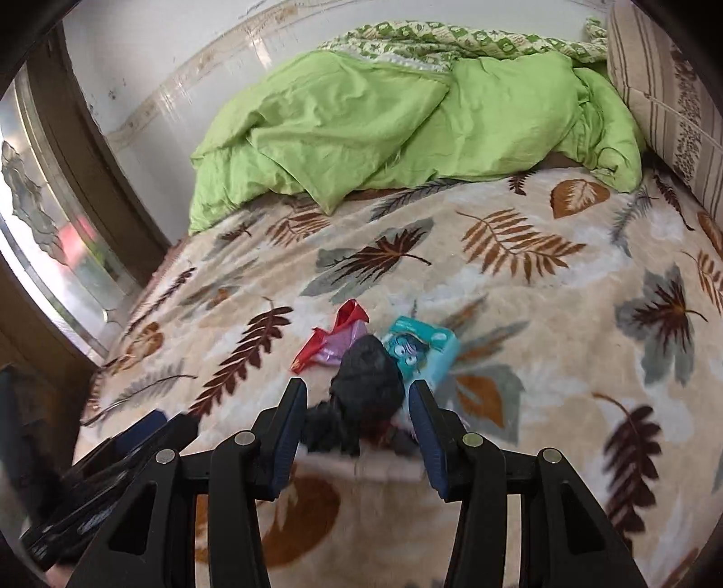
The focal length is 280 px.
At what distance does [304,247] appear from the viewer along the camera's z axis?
1.326ft

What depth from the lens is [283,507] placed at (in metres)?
0.167

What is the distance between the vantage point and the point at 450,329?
0.778 ft

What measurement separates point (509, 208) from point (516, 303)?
183 mm

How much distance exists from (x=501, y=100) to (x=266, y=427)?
566 millimetres

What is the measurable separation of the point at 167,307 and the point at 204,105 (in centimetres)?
70.5

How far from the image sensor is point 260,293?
1.179 ft

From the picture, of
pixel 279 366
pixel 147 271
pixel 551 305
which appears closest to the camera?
pixel 551 305

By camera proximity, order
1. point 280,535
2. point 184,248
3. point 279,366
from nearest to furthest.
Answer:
1. point 280,535
2. point 279,366
3. point 184,248

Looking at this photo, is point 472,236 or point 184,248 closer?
point 472,236

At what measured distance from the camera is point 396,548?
12.8 centimetres

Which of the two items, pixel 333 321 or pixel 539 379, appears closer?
pixel 539 379

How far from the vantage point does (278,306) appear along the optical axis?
331 millimetres

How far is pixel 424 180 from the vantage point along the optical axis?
17.64 inches

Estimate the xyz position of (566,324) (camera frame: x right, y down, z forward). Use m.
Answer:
(0.185, 0.010, 0.193)

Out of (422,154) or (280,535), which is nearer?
(280,535)

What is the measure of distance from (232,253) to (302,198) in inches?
7.10

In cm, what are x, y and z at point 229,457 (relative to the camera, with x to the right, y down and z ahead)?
(-3.8, 4.3, 6.9)

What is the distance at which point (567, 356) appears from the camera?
0.176 meters

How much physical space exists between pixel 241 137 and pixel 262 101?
90 millimetres

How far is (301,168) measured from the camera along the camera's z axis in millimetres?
424

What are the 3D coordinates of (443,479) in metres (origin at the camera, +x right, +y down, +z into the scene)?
(0.025, 0.047, 0.066)

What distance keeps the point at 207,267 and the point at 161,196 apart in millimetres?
756
